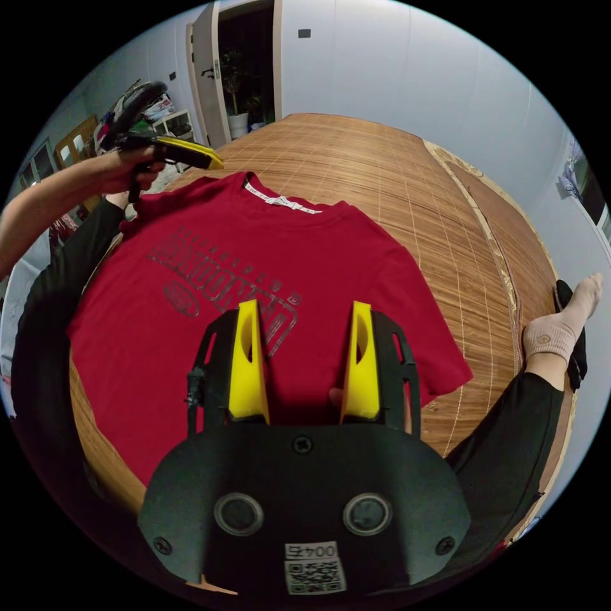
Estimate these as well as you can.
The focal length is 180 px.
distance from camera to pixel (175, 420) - 152 millimeters.
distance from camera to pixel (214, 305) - 211 millimeters.
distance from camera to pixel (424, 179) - 393 millimeters.
